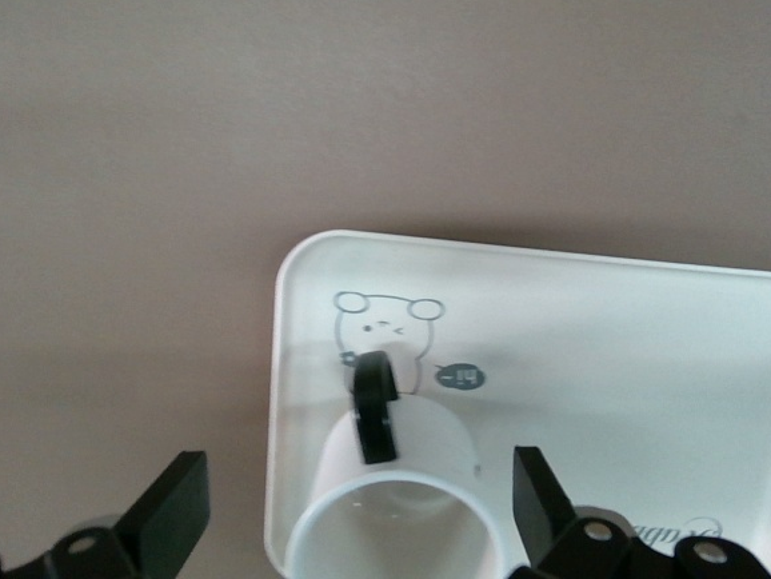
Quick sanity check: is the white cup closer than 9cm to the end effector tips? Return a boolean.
false
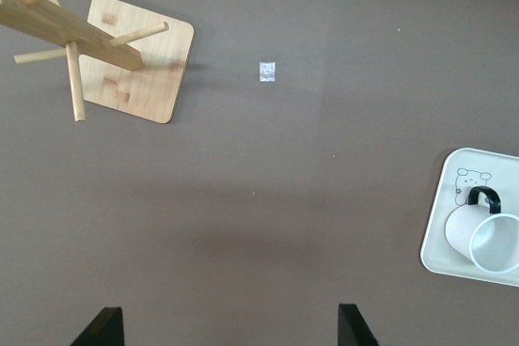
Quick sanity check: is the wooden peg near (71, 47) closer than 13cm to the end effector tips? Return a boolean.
false
